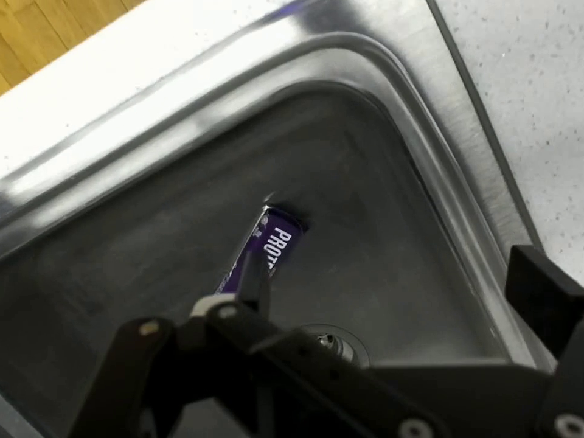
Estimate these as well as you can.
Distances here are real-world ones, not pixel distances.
<question>Distance of the spot at <91, 292> relative to the spot at <177, 319>? Roughly is fine.</question>
<answer>89 mm</answer>
<question>Tell me how far into the scene the spot at <62, 143> sits, measured from the camera. Roughly is fine.</question>
<answer>278 mm</answer>
<question>distance from camera to the spot at <177, 319>? Roughly is fine.</question>
<answer>475 mm</answer>
<question>Relative to the camera, is the spot at <91, 292> farther off than the spot at <252, 119>? Write 1 for yes and 0 for no.</question>
<answer>1</answer>
<question>Out of the spot at <431, 100> and the spot at <80, 229>, which one is the farther away?</question>
<answer>the spot at <80, 229></answer>
<question>Estimate the distance that separates the spot at <80, 229> and the spot at <252, 119>. Roughly is fine.</question>
<answer>193 mm</answer>
